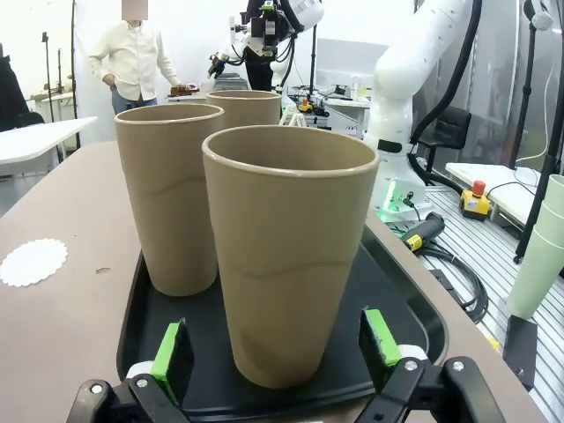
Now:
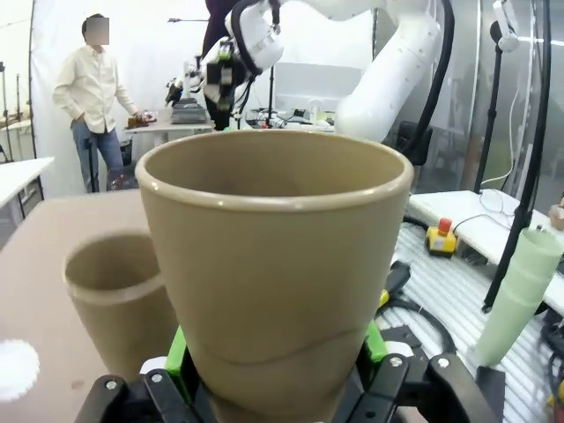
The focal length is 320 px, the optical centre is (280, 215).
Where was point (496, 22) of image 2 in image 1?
[529, 0]
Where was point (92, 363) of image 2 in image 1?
[122, 253]
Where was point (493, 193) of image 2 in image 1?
[527, 171]
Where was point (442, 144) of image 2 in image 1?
[482, 133]
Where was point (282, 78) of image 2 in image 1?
[324, 55]
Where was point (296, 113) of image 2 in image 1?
[337, 90]
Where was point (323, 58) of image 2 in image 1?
[365, 40]
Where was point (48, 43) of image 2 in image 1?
[91, 17]
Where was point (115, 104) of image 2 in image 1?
[156, 75]
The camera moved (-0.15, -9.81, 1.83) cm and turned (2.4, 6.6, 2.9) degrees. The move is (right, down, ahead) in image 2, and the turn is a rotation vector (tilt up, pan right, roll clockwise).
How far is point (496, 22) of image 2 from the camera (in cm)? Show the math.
In image 1: (529, 0)
Lens distortion: too large to triangulate
Depth by eye ~ 81.5 cm
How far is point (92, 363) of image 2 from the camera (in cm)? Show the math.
In image 1: (122, 253)
Lens distortion: too large to triangulate
Depth by eye ~ 28.5 cm
